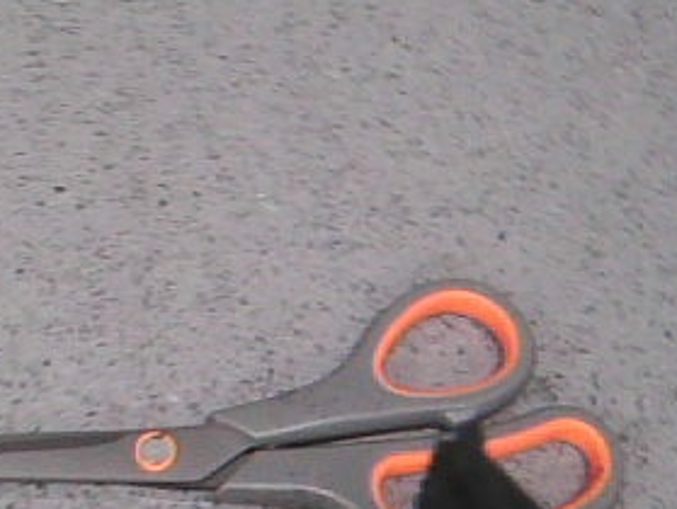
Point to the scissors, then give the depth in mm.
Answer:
(258, 439), 314 mm

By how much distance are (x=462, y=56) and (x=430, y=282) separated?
0.325 ft

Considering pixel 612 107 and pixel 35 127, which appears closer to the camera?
pixel 35 127

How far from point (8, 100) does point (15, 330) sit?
83 mm

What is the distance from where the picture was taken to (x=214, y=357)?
33.4 cm

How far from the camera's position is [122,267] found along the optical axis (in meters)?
0.343

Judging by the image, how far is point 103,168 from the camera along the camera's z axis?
36.1 cm

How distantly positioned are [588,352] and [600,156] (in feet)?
0.241

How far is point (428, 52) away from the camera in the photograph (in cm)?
41.0

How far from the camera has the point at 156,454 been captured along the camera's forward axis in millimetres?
309

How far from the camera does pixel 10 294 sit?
1.090ft

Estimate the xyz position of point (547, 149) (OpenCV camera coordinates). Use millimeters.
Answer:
(67, -34, 395)

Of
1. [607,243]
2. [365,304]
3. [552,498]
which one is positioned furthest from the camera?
[607,243]

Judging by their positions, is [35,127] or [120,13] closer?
[35,127]

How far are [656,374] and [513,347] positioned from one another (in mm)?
45

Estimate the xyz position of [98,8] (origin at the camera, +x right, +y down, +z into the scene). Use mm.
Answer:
(-81, -84, 396)

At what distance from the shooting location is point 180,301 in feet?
1.119

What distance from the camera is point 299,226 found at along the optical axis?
362 millimetres
